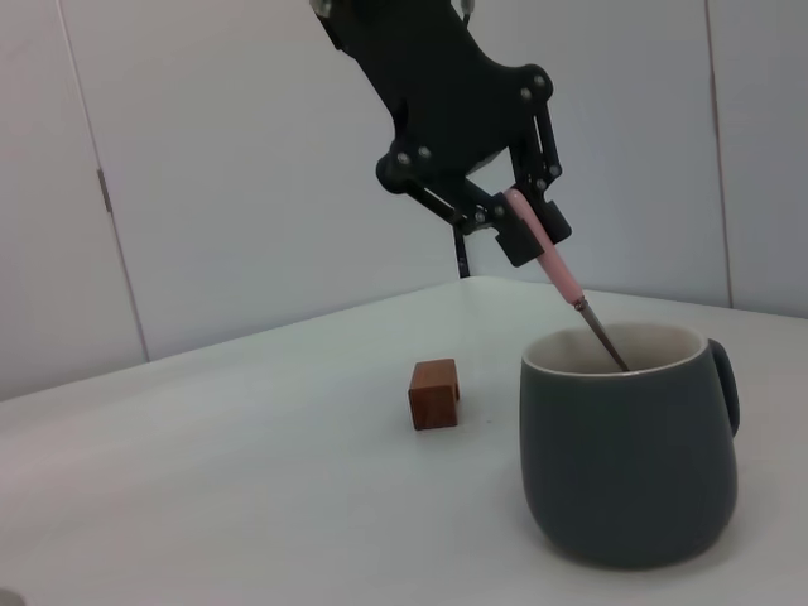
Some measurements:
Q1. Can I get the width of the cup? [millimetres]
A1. I'd put it at 89 mm.

